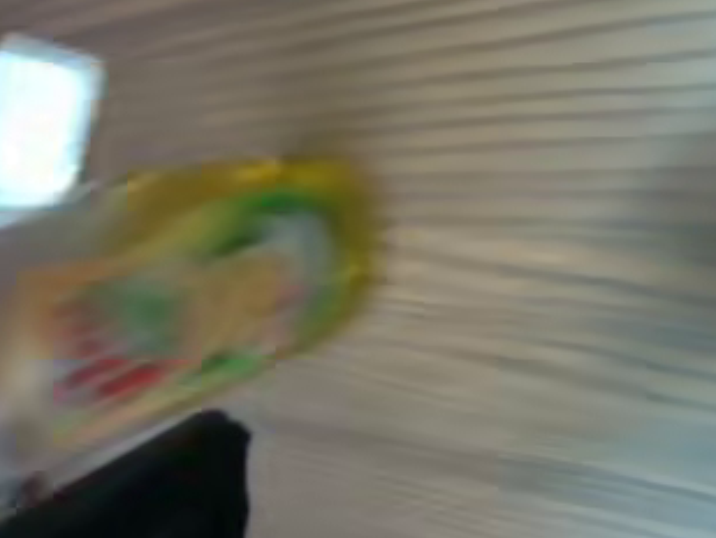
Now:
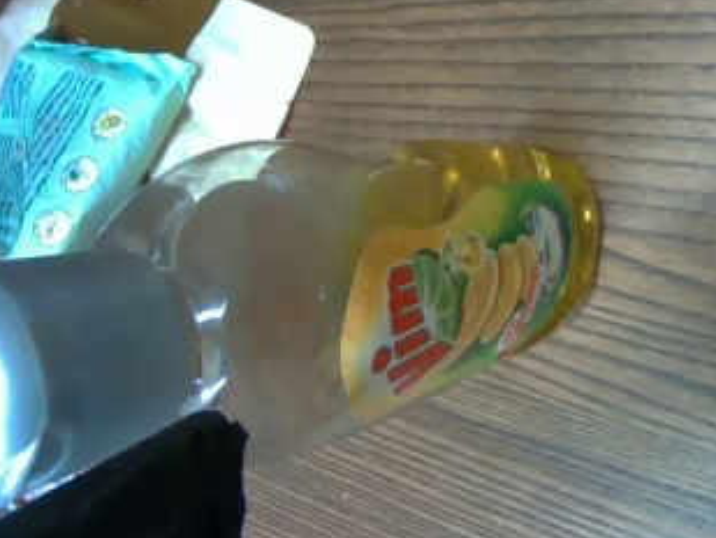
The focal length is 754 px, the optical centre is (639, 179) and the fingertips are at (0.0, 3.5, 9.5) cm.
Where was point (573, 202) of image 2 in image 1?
[343, 202]
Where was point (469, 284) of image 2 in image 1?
[176, 303]
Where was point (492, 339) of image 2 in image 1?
[244, 346]
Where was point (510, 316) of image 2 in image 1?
[260, 322]
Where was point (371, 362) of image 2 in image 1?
[51, 395]
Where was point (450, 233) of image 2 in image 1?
[134, 260]
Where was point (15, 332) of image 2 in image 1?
out of view
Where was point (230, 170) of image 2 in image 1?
out of view
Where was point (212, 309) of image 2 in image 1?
out of view
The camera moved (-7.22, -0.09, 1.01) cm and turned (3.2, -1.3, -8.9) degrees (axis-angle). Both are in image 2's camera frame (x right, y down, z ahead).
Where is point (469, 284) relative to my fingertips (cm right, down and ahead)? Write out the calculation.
Same point in image 1: (176, 303)
Lens distortion: small
Corrected for the turn = (176, 303) rotated by (-3.2, 1.3, 8.9) degrees = (179, 273)
Shift in x = 179 − 469 = -290 px
Pixels from centre = 179 − 639 = -460 px
Depth = (focal length × move right − pixels from centre × move ahead) ÷ shift = (754 × (-7.22) − (-460) × 1.01) ÷ (-290) = (-5443.88 − (-464.6)) ÷ (-290) = -4979.28 ÷ (-290) = 17.2 cm
Right of the camera = (x − centre x) × depth ÷ focal length = (469 − 639) × 17.2 ÷ 754 = -3.9 cm
Down from the camera = (y − centre y) × depth ÷ focal length = (284 − 179) × 17.2 ÷ 754 = 2.4 cm
From the fingertips = (right, down, depth) − fingertips = (-3.9, 2.4, 17.2) − (0.0, 3.5, 9.5) = (-3.9, -1.1, 7.7) cm
If I closed now, would that point be between the fingertips? no
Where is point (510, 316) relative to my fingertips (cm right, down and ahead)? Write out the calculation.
Same point in image 1: (260, 322)
Lens distortion: small
Corrected for the turn = (260, 322) rotated by (-3.2, 1.3, 8.9) degrees = (257, 305)
Shift in x = 257 − 510 = -253 px
Pixels from centre = 257 − 639 = -382 px
Depth = (focal length × move right − pixels from centre × move ahead) ÷ shift = (754 × (-7.22) − (-382) × 1.01) ÷ (-253) = (-5443.88 − (-385.82)) ÷ (-253) = -5058.06 ÷ (-253) = 20.0 cm
Right of the camera = (x − centre x) × depth ÷ focal length = (510 − 639) × 20.0 ÷ 754 = -3.4 cm
Down from the camera = (y − centre y) × depth ÷ focal length = (316 − 179) × 20.0 ÷ 754 = 3.6 cm
From the fingertips = (right, down, depth) − fingertips = (-3.4, 3.6, 20.0) − (0.0, 3.5, 9.5) = (-3.4, 0.1, 10.5) cm
If I closed now, would that point be between the fingertips? no
